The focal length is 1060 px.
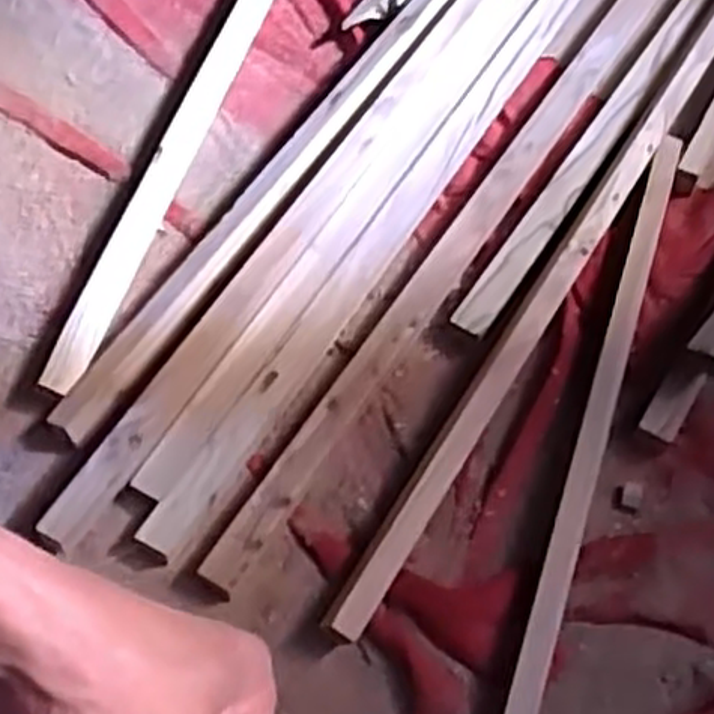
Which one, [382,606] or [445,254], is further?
[445,254]

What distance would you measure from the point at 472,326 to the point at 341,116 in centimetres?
41.9

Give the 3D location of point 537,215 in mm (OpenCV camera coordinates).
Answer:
(282, -220, 1653)

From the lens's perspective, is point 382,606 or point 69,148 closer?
point 382,606

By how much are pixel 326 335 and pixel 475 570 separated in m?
0.410

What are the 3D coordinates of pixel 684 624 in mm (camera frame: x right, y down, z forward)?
(416, 339, 1311)

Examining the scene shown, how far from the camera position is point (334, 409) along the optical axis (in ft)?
4.847

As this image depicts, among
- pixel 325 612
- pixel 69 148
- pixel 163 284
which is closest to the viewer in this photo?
pixel 325 612

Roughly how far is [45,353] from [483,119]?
81.2cm

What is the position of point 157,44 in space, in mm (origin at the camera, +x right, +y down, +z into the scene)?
(-360, -564, 1960)

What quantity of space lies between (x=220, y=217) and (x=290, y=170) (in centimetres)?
13.3

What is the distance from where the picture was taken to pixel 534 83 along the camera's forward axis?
6.110ft

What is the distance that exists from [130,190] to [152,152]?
0.324 ft

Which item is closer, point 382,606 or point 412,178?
point 382,606

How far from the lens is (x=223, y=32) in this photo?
1875mm

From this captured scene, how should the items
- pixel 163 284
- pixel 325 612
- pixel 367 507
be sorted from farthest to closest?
pixel 163 284
pixel 367 507
pixel 325 612

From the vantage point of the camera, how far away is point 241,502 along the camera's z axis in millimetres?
1374

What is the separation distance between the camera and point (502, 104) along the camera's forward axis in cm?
181.3

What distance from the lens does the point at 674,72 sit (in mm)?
1782

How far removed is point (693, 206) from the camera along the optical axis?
1.727 metres

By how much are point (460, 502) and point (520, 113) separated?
0.762m

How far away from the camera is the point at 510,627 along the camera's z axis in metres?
1.309

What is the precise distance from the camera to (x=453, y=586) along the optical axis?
4.379 feet
